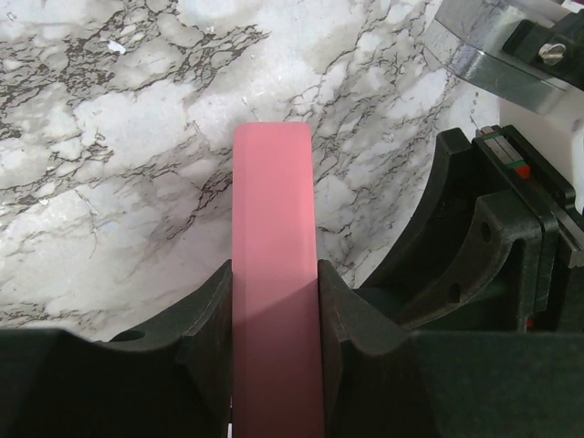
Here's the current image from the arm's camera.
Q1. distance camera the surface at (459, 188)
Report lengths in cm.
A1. Approximately 16.4 centimetres.

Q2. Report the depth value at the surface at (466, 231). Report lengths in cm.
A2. The depth is 18.0 centimetres.

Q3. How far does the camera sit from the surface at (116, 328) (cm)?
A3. I'd estimate 20.1 centimetres.

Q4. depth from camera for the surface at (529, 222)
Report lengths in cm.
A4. 11.5 centimetres from the camera.

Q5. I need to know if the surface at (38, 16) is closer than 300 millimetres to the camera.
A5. Yes.

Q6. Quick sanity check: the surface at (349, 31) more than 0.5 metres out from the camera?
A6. No.

